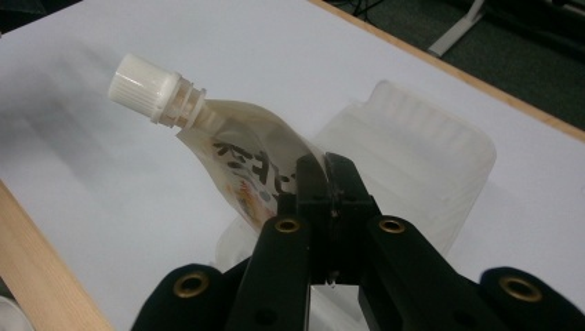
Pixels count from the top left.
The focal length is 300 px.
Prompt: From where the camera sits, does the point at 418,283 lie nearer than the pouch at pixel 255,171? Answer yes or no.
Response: yes

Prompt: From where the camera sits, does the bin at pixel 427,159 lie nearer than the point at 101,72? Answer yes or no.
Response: yes

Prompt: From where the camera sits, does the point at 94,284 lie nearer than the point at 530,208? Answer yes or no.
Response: yes

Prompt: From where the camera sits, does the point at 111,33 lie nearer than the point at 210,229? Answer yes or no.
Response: no

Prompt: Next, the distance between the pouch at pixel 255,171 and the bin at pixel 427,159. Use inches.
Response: Somewhere around 9.0 inches.

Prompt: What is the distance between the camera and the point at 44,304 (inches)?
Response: The point at 44,304 sits about 10.7 inches away.

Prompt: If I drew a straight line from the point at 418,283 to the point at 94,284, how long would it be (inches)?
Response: Just about 12.5 inches.

